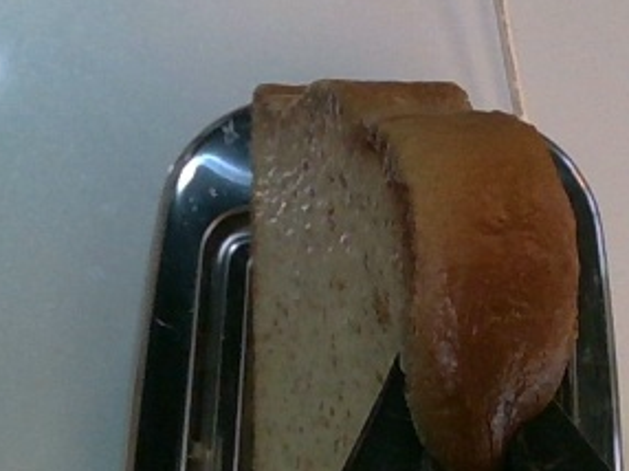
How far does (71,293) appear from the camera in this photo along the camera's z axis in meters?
0.47

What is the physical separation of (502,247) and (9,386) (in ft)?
1.35

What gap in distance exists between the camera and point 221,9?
1.675 ft

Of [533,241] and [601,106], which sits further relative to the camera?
[601,106]

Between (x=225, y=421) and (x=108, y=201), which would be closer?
(x=225, y=421)

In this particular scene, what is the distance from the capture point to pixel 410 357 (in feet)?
0.27

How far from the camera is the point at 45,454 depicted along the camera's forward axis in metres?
0.45

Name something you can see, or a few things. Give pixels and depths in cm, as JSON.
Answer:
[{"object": "bread", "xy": [344, 300], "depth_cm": 12.4}, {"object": "toaster", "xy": [181, 366], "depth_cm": 27.5}]

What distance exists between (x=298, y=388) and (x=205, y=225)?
131 millimetres

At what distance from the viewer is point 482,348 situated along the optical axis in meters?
0.08

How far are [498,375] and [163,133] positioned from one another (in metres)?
0.43

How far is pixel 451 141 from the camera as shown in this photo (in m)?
0.09

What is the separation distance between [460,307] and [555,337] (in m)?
0.01

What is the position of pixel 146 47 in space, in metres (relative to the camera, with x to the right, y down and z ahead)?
(-0.095, -0.107, 0.501)

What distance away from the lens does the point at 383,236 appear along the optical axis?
3.84 inches

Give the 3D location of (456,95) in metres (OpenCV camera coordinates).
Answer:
(0.022, -0.021, 0.131)

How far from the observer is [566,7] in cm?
53.3

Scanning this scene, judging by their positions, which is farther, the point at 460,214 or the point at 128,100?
the point at 128,100
